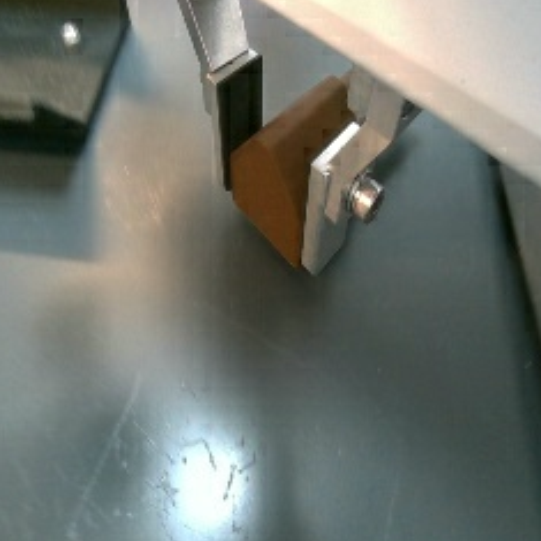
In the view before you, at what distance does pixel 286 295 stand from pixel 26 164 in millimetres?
138

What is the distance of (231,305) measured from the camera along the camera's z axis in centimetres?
14.8

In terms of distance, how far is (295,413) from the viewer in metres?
0.131

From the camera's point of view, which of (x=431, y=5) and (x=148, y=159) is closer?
(x=431, y=5)

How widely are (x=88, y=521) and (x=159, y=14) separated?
0.216m

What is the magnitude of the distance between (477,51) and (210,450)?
11.3cm

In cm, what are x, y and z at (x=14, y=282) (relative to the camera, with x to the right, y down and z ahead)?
(-10.8, 0.4, 14.8)

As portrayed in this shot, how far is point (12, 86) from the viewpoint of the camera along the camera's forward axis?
0.186 m

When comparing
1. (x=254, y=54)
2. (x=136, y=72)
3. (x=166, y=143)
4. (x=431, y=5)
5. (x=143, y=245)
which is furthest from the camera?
(x=136, y=72)

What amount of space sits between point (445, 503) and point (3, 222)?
7.88 inches

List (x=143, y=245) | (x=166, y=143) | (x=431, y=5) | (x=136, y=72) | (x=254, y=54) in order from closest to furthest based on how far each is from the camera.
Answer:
(x=431, y=5)
(x=254, y=54)
(x=143, y=245)
(x=166, y=143)
(x=136, y=72)

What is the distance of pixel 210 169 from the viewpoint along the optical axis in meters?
0.177

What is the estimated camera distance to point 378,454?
12.7 cm

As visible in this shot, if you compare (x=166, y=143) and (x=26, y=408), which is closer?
(x=26, y=408)

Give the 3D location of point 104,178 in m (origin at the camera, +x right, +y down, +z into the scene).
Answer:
(-0.081, -0.034, 0.172)

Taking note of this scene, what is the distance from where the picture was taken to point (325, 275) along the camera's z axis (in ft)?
0.509

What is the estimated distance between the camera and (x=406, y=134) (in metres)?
0.191

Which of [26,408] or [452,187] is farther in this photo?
[452,187]

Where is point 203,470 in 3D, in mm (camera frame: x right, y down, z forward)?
(-23, 52, 122)

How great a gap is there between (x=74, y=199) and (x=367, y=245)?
137 mm

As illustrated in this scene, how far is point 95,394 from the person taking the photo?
0.429 ft

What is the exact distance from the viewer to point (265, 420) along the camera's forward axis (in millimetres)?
130

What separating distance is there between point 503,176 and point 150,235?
0.165 m
